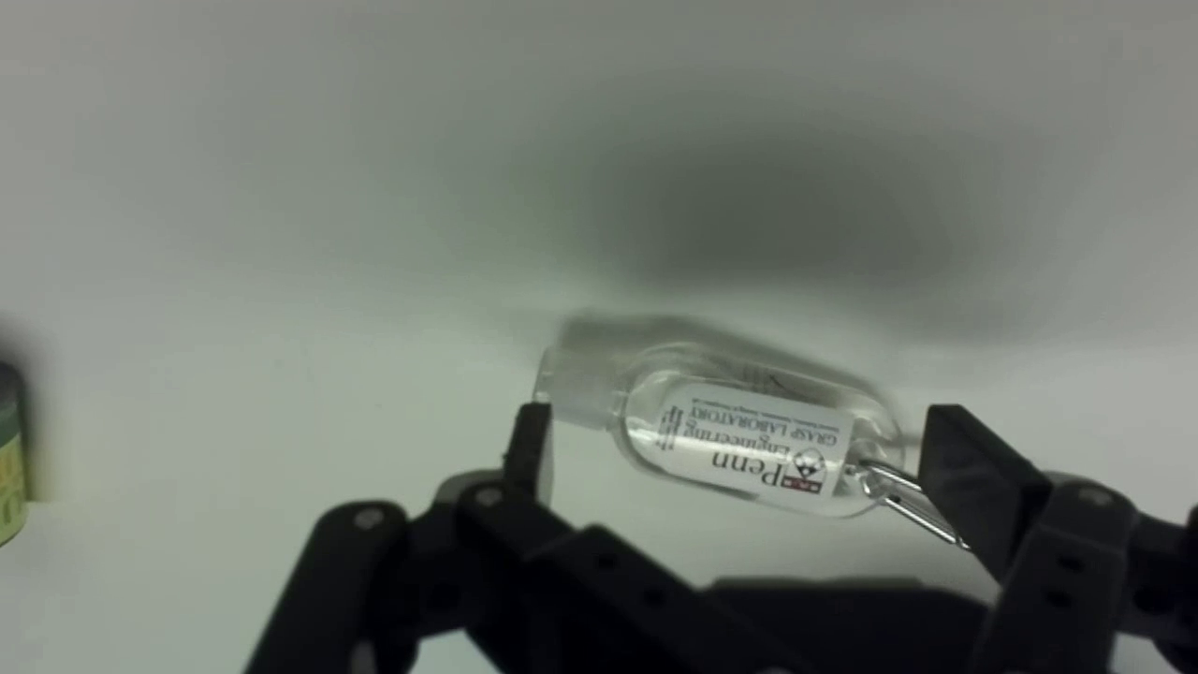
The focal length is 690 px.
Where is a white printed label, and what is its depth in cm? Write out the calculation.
Pixel: (746, 441)
Edges: (658, 424), (842, 464)
Size in pixels = sqrt((842 - 658)**2 + (464 - 424)**2) = 188 px
Actual size ~ 4.8 cm
Distance from the camera = focal length * actual size / size in pixels = 690 * 4.8 / 188 = 17.6 cm
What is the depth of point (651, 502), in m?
0.218
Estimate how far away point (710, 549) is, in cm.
22.0
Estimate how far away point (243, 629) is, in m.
0.280
